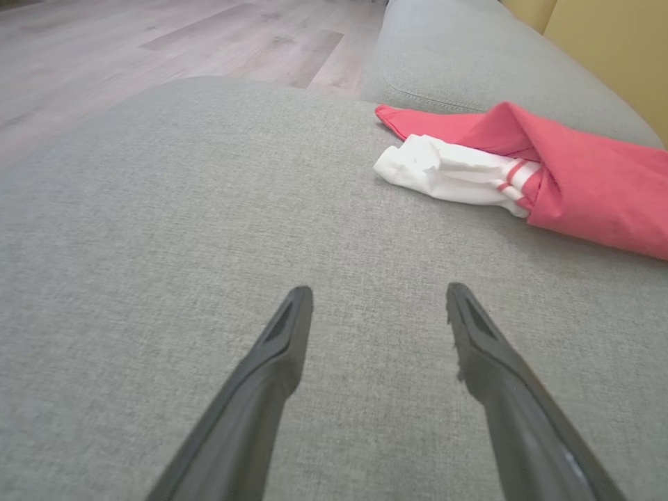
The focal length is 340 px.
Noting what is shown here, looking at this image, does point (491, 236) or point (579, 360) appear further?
point (491, 236)

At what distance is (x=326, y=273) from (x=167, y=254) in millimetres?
84

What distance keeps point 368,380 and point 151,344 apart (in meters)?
0.094

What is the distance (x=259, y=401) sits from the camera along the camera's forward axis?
0.071 meters

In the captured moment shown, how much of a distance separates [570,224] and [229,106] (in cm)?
30.1

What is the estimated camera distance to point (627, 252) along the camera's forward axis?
0.207 metres

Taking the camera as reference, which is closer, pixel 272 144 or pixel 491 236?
pixel 491 236

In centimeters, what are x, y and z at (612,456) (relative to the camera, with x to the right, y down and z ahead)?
(11.9, 8.9, 12.5)

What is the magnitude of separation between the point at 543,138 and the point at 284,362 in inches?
8.04

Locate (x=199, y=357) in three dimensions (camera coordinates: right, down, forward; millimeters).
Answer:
(-57, 46, 150)

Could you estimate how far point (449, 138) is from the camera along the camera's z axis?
0.272 m

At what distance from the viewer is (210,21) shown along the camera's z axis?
190.8 centimetres

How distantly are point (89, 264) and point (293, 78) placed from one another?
1442mm

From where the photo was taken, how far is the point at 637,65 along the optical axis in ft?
2.300

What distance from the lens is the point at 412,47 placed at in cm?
65.3

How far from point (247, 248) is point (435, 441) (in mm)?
134

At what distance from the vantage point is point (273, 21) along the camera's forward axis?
2096 millimetres

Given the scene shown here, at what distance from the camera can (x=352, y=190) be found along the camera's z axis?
0.237 m

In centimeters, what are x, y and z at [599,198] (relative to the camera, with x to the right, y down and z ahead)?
(15.4, -3.1, 18.0)

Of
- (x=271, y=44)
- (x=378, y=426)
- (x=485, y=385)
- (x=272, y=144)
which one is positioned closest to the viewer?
(x=485, y=385)

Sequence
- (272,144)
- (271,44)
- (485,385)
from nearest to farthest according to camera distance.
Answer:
1. (485,385)
2. (272,144)
3. (271,44)

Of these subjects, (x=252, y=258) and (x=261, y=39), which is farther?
(x=261, y=39)

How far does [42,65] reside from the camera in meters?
1.272
